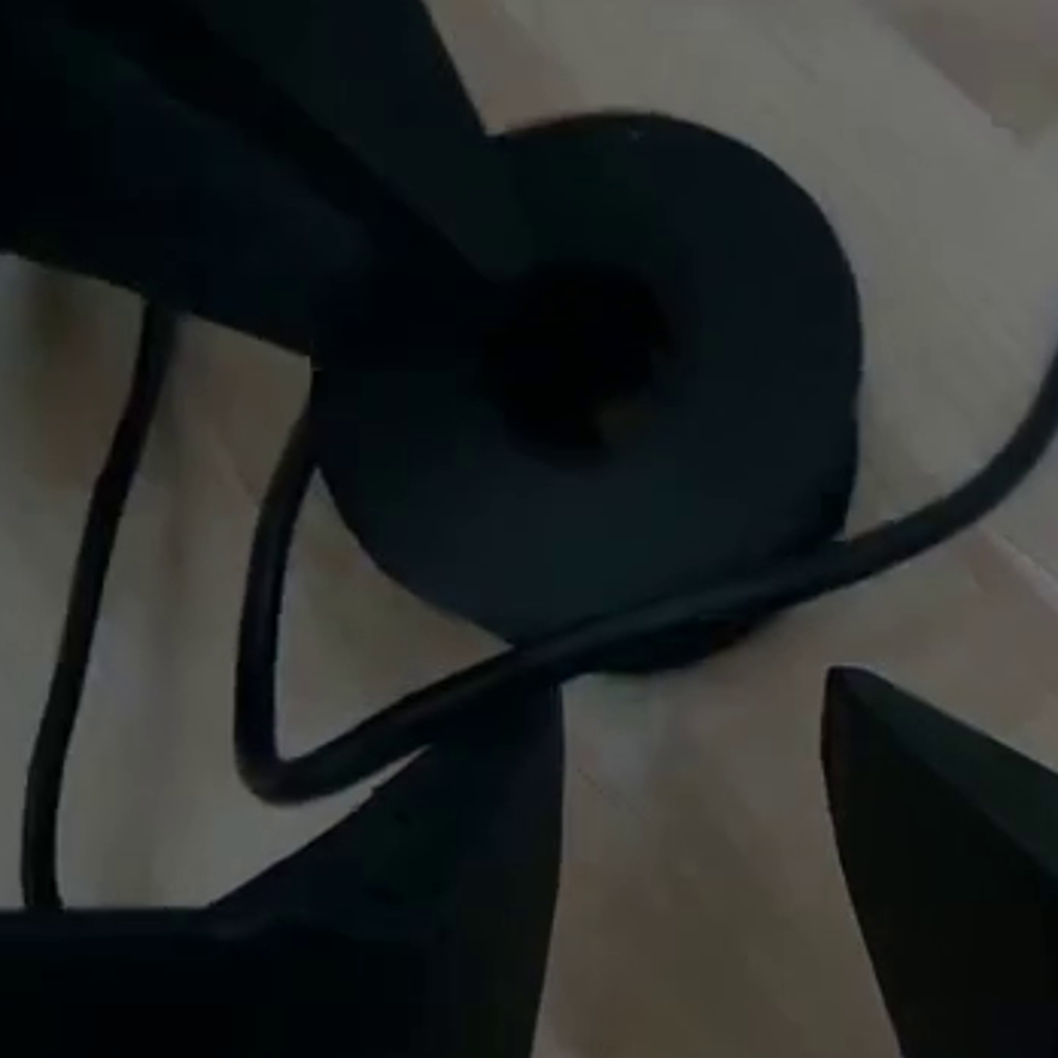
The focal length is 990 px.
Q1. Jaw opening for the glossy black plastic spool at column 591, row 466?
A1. Roughly 0.070 m.

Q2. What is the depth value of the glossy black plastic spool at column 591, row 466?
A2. The glossy black plastic spool at column 591, row 466 sits about 0.119 m away.

